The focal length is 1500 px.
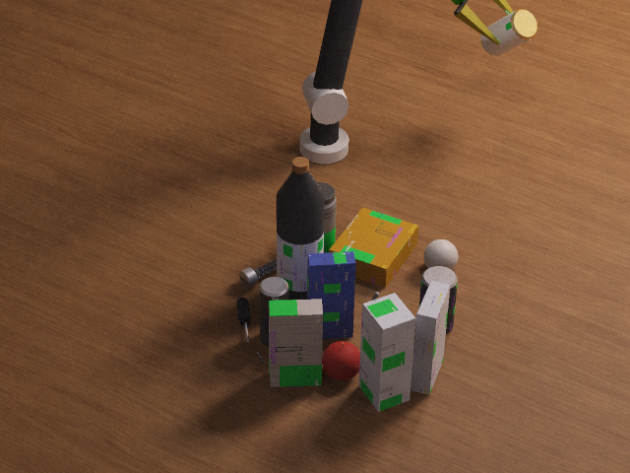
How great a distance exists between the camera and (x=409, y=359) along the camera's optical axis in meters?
2.577

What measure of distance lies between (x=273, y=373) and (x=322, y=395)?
9.6cm

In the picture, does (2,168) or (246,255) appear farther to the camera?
(2,168)

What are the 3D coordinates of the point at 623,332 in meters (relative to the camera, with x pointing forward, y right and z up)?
(2.788, 0.575, -0.179)

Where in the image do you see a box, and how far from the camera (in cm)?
(333, 291), 268.9 cm

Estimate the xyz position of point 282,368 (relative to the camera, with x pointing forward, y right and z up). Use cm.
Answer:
(263.8, -5.8, -23.2)

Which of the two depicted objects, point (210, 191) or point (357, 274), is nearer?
point (357, 274)

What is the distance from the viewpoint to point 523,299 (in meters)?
2.856

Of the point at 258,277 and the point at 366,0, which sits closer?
the point at 258,277

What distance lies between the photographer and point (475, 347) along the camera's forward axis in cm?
275.3

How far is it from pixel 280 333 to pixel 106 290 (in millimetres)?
441

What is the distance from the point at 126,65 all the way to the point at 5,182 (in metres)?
0.490

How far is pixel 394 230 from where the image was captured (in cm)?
293.2

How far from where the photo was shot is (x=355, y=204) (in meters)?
3.071

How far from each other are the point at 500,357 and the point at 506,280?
0.703 ft

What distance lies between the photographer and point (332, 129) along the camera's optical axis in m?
3.144

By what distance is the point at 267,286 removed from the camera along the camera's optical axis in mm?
2674

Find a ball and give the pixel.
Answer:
(440, 254)

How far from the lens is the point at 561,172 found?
3161 mm
